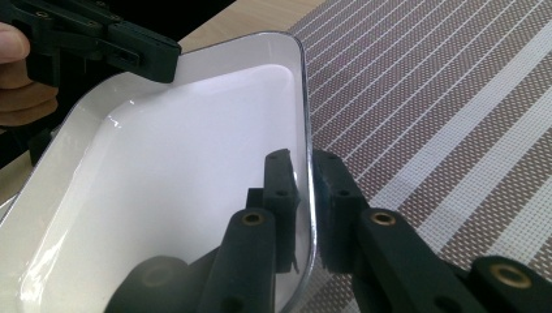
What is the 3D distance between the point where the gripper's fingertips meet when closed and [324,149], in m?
0.05

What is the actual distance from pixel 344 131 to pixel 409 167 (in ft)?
0.13

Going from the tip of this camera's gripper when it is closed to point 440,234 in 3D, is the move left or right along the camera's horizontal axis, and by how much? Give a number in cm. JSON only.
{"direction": "right", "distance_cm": 6.0}

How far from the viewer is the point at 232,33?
0.27 meters

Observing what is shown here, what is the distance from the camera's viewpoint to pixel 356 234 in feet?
0.24

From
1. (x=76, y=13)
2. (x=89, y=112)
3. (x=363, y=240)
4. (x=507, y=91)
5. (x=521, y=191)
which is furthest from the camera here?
(x=89, y=112)

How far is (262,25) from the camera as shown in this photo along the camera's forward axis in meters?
0.26

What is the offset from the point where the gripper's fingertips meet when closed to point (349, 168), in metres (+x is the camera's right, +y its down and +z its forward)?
(0.030, 0.000, 0.034)

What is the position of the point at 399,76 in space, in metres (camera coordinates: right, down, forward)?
(0.076, -0.049, 0.173)

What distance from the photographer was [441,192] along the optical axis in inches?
4.96

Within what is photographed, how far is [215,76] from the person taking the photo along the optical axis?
199 mm

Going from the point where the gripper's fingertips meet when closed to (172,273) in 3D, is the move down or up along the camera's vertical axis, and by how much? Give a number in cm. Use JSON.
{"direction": "down", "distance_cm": 1.7}

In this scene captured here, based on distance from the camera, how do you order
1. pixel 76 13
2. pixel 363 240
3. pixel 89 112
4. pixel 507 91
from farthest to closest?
pixel 89 112 → pixel 76 13 → pixel 507 91 → pixel 363 240

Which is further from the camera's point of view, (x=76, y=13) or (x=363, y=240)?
(x=76, y=13)

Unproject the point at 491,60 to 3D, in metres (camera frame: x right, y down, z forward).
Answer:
(0.123, -0.054, 0.159)

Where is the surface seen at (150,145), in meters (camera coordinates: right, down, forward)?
(-0.084, -0.007, 0.190)

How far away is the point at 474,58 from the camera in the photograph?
16.4 centimetres

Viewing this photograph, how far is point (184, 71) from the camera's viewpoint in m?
0.20

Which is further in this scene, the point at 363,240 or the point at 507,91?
the point at 507,91

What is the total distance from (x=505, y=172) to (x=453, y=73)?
67mm

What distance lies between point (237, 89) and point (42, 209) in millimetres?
146

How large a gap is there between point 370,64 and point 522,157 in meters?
0.10

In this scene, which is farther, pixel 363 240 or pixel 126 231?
pixel 126 231

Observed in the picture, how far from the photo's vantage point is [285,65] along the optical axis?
182mm

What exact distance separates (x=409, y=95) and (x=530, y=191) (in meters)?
0.07

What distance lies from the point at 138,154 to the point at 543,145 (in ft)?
0.72

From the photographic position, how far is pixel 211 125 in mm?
183
